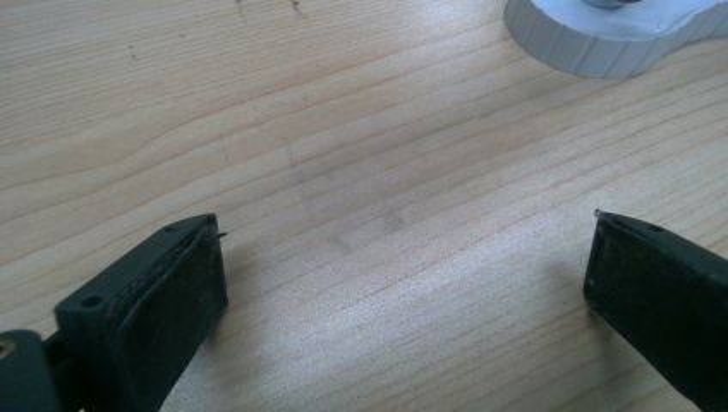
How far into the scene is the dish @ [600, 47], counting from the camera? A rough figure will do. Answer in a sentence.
The camera is separated from the dish @ [600, 47] by 12 cm.
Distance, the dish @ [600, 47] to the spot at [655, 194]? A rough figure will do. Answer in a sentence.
The distance separating the dish @ [600, 47] and the spot at [655, 194] is roughly 5 cm.
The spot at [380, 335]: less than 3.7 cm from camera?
no
